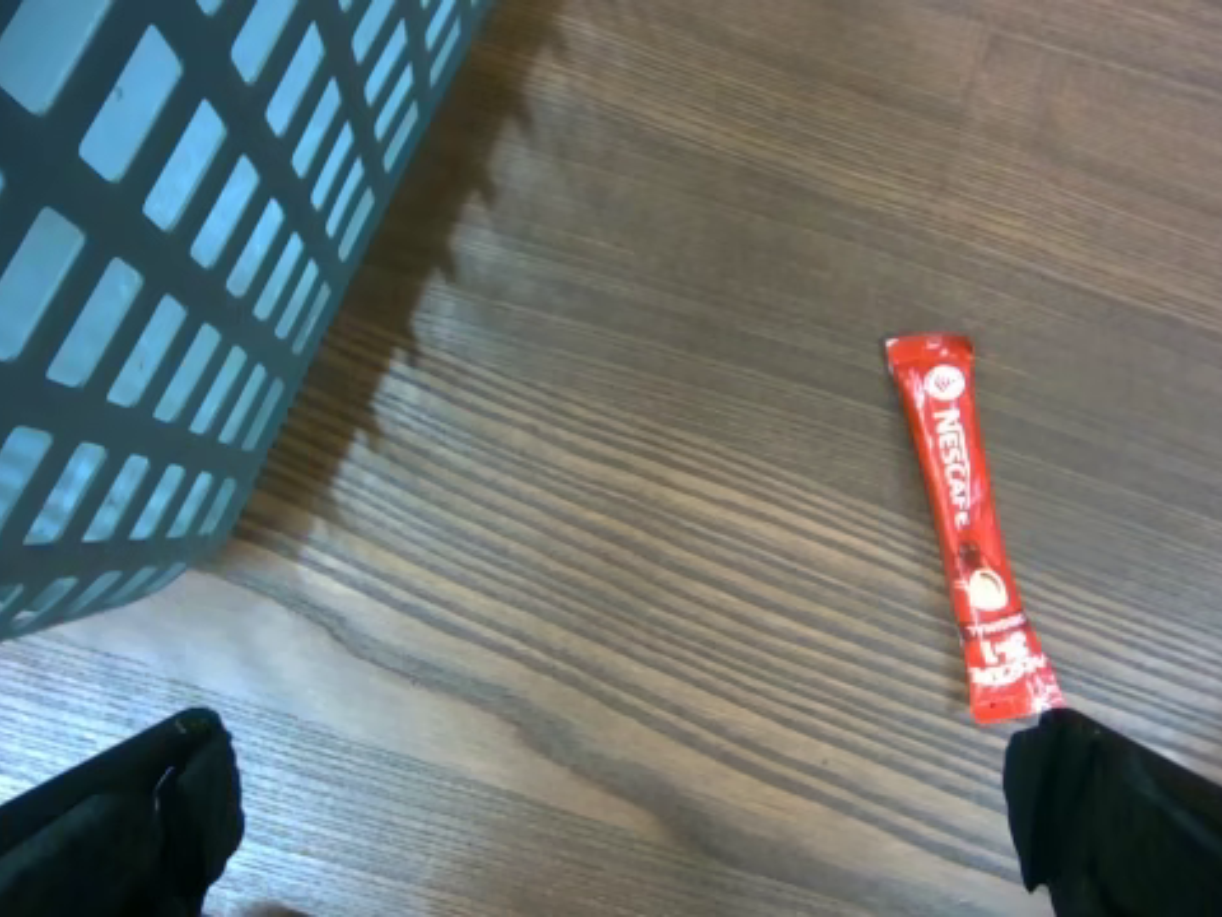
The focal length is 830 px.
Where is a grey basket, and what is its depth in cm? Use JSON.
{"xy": [110, 164], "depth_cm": 14.9}
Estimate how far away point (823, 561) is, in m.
0.33
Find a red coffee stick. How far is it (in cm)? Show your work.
Pixel: (930, 357)
Edge pixels: (925, 335), (1020, 715)
Size in pixels = sqrt((1020 - 925)^2 + (715 - 335)^2) = 392 px
Real size ≈ 15.3 cm
Distance = focal length * real size / size in pixels = 830 * 15.3 / 392 = 32.4 cm
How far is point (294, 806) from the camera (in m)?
0.30
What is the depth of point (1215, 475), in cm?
34.0
